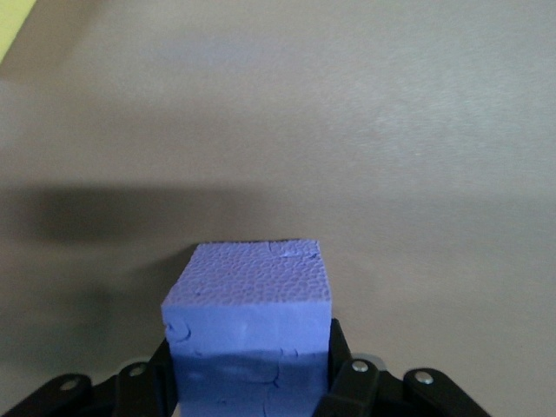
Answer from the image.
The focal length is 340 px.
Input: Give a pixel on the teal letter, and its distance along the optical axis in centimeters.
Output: not in frame
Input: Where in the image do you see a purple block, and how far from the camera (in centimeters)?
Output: (248,334), 12.1 centimetres
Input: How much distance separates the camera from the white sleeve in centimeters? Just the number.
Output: not in this picture
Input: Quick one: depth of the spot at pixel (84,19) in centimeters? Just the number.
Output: 16.0
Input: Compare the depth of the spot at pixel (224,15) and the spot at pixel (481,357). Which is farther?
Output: spot at pixel (481,357)
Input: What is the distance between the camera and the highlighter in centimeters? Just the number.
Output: no highlighter in view
